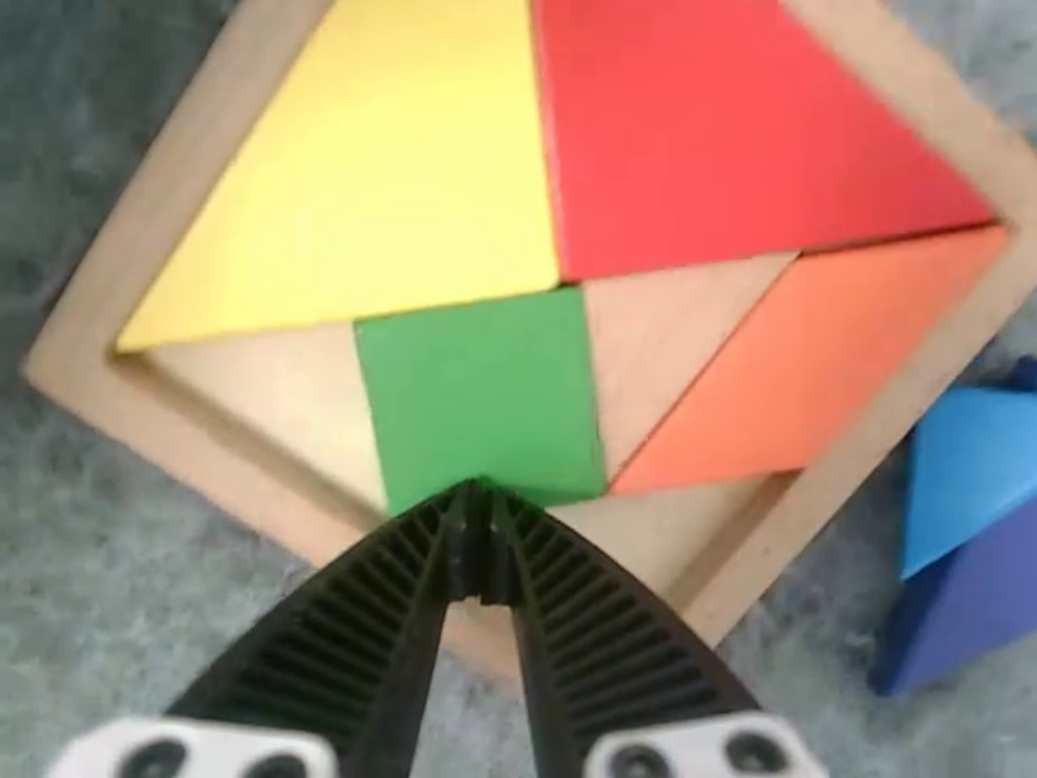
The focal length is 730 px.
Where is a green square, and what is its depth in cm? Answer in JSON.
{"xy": [480, 391], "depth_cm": 11.5}
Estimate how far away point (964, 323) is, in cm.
11.7
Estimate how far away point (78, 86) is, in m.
0.11
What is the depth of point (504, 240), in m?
0.11
